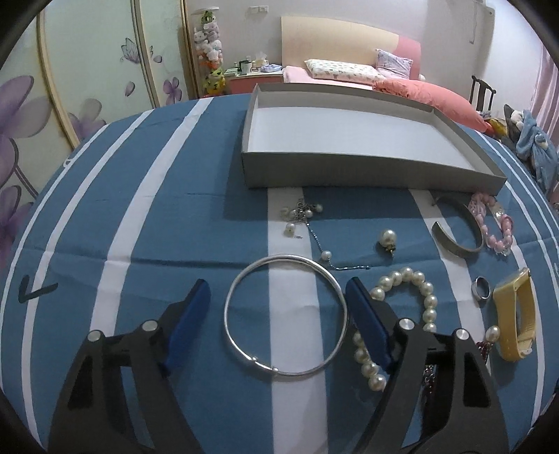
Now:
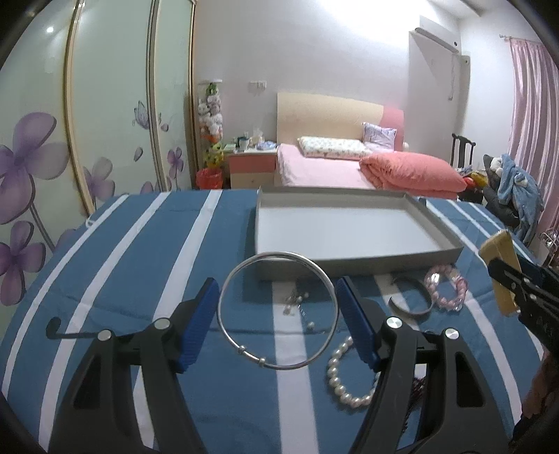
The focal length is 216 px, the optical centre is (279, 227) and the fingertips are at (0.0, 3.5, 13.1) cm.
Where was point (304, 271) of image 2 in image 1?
[314, 173]
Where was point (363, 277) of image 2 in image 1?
[397, 189]
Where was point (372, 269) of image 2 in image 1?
[405, 181]
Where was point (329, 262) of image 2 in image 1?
[347, 159]
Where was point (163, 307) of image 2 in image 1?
[123, 235]
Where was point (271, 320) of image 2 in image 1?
[265, 245]
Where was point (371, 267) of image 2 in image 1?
[404, 178]
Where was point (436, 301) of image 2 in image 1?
[485, 238]
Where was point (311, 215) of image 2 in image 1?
[323, 114]
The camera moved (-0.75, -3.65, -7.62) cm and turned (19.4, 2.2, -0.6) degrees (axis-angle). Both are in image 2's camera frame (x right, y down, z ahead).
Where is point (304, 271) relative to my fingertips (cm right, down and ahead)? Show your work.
In image 1: (314, 173)
Lens distortion: too large to triangulate
Estimated depth ≈ 24.2 cm
Right of the camera ≈ 2.9 cm
Down from the camera ≈ 5.1 cm
Offset = (right, down, depth) − fingertips = (2.9, 5.1, 24.2) − (0.0, 3.5, 13.1) = (2.9, 1.6, 11.1) cm
Between the fingers? no
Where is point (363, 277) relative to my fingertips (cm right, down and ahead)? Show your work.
In image 1: (397, 189)
Lens distortion: too large to triangulate
Estimated depth ≈ 25.5 cm
Right of the camera ≈ 10.8 cm
Down from the camera ≈ 6.3 cm
Offset = (right, down, depth) − fingertips = (10.8, 6.3, 25.5) − (0.0, 3.5, 13.1) = (10.8, 2.8, 12.4) cm
Between the fingers? no
